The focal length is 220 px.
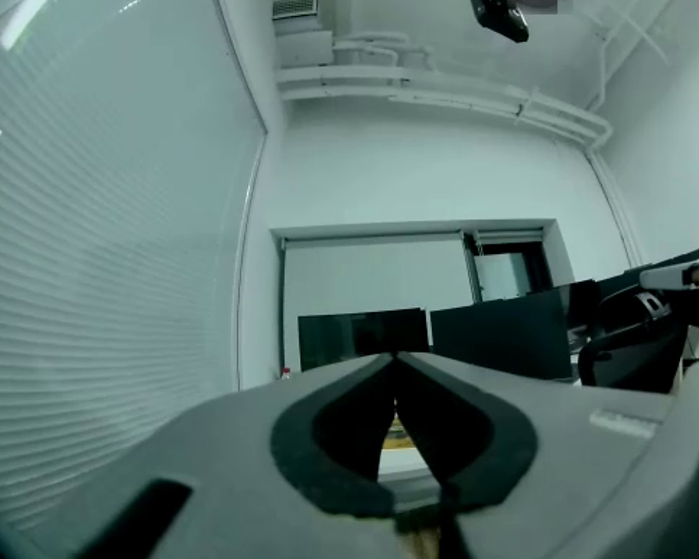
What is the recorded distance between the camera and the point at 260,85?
3.173ft

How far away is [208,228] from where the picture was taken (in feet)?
2.634

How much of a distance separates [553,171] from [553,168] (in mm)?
46

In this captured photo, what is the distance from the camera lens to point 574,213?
1.194 meters

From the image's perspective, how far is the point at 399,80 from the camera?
120.2 centimetres

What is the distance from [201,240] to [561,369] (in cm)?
133.8

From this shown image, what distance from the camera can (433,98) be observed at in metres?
1.210

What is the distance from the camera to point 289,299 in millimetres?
1376

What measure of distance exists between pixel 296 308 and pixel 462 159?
1594 millimetres

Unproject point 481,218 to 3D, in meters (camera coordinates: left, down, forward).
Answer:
(-0.871, -0.392, 1.238)

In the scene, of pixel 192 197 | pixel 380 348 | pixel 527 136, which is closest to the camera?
pixel 192 197

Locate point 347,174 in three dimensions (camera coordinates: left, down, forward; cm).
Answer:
(2.9, -70.8, 136.8)

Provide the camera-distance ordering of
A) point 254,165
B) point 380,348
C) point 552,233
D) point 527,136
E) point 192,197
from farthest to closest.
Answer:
point 527,136, point 552,233, point 254,165, point 380,348, point 192,197

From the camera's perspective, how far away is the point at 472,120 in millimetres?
1432

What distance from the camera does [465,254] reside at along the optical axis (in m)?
1.363

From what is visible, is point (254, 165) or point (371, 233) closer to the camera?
point (254, 165)

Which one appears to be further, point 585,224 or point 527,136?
point 527,136

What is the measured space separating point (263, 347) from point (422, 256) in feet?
3.614

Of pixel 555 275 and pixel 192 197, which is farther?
pixel 555 275

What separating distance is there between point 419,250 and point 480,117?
1474 millimetres

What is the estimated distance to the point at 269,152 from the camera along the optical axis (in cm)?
122.9

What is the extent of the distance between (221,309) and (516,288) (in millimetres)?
1973

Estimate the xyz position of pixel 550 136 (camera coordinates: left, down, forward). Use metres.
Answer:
(-2.059, -1.453, 1.374)
